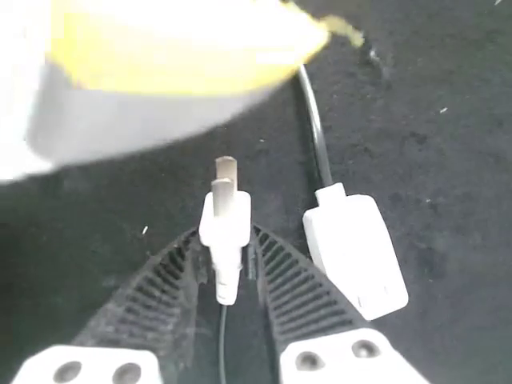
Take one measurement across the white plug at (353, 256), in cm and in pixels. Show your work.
Real size ≈ 5.5 cm
Opposite edges: (329, 186), (375, 318)
Apparent size = √((375 - 329)² + (318 - 186)²) = 140 px
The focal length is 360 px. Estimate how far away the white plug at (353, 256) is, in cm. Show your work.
Distance = focal length · real size / apparent size = 360 · 5.5 / 140 = 14.1 cm
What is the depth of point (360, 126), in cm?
16.6
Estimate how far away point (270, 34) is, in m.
0.160
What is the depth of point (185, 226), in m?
0.151
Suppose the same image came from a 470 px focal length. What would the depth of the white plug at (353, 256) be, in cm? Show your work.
Distance = focal length · real size / apparent size = 470 · 5.5 / 140 = 18.5 cm
